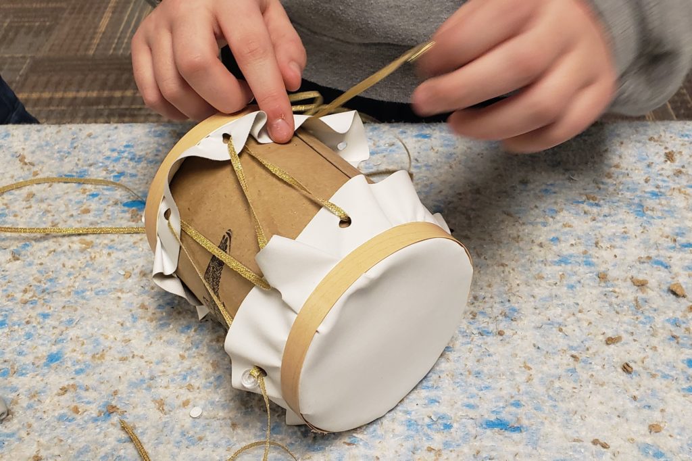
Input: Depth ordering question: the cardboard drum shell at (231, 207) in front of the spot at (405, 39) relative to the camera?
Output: yes
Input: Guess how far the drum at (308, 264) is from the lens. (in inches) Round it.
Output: Depth: 15 inches.
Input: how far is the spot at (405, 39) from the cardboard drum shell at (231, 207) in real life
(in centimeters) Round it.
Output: Approximately 18 centimeters.
